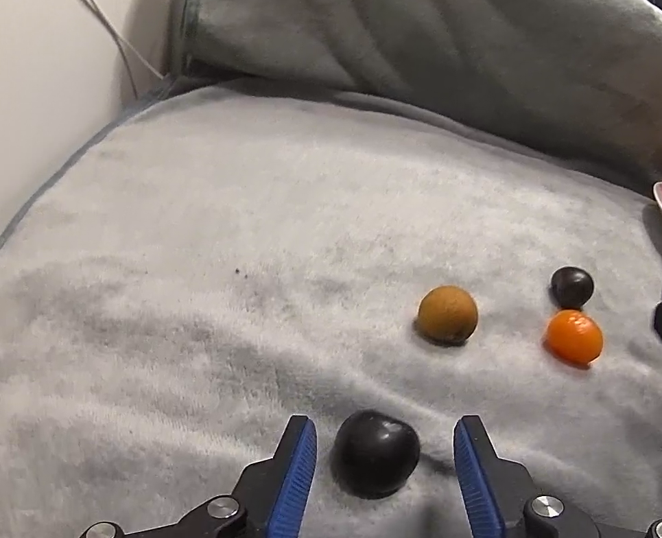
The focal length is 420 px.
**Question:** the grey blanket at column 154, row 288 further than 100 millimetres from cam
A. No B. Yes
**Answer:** B. Yes

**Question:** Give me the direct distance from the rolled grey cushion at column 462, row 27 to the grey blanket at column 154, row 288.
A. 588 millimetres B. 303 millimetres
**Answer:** B. 303 millimetres

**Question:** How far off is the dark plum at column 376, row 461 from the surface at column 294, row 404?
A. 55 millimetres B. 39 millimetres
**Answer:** B. 39 millimetres

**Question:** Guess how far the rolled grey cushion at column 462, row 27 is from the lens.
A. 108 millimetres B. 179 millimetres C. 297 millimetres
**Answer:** C. 297 millimetres

